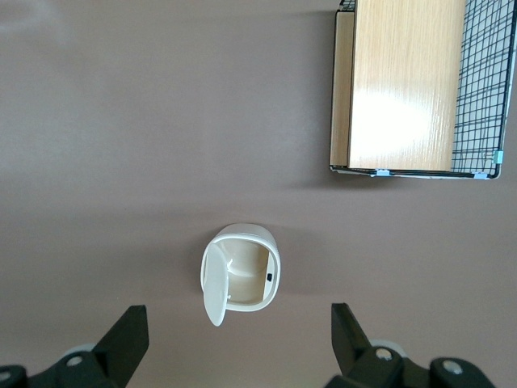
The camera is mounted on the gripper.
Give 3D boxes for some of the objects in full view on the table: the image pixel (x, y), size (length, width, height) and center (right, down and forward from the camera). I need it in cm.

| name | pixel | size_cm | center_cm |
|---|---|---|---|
| white plastic container | [241, 266] | [13.1, 12.9, 21.8] | [-2.9, 12.9, 54.8] |

